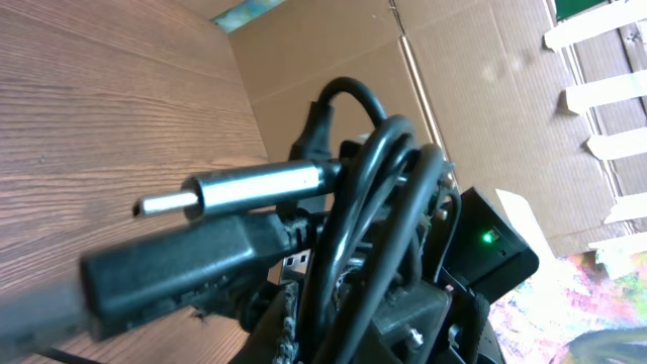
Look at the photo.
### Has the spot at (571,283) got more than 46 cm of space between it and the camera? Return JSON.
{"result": true}

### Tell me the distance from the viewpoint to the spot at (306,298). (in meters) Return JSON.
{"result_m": 0.086}

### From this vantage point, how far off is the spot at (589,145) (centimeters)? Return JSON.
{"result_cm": 68.6}

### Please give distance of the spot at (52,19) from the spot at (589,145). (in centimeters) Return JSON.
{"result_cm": 97.9}

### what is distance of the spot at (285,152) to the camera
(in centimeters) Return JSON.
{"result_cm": 89.8}

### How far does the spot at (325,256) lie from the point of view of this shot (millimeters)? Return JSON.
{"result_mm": 87}

